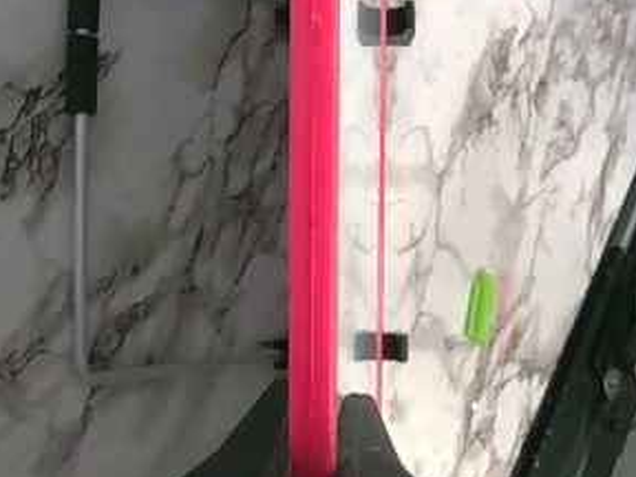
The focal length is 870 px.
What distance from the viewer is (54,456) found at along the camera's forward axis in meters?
0.297

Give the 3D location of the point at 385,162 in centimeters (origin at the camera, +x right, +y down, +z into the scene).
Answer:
(3.4, -3.8, 44.3)

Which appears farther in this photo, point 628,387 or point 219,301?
point 628,387

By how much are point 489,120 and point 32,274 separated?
0.316m

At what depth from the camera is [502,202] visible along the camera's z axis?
21.28 inches

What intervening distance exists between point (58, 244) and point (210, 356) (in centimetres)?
8.4

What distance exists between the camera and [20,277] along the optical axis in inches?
11.32

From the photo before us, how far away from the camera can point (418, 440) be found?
1.549 feet

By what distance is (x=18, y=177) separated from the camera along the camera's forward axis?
11.30 inches

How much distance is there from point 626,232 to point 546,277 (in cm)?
15.1

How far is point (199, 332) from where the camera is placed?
347mm

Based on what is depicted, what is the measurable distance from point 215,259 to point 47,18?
111 mm

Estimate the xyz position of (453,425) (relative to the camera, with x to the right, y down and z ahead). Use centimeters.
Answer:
(8.0, 11.0, 50.2)

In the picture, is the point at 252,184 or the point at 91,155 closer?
the point at 91,155

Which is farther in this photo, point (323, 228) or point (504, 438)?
point (504, 438)

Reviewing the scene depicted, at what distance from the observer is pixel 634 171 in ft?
2.337

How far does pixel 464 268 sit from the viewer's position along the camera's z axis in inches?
19.95
